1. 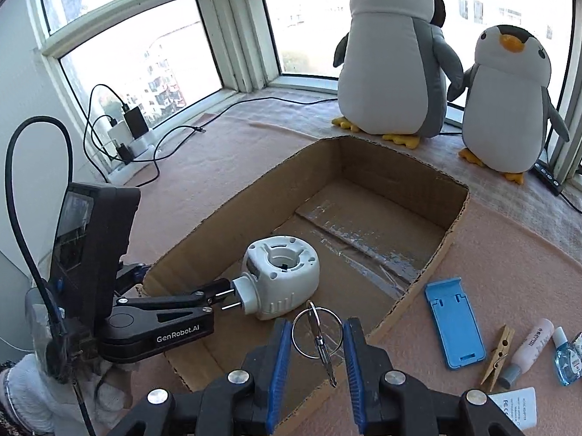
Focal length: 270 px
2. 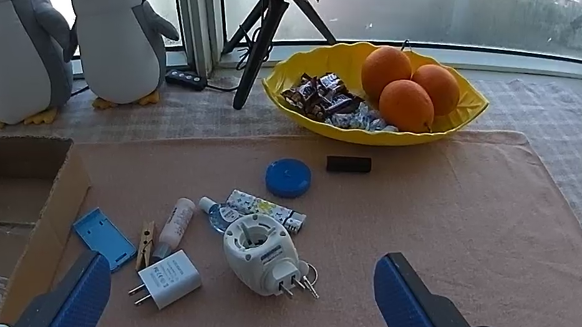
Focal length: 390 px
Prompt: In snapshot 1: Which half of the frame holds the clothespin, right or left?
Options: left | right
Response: right

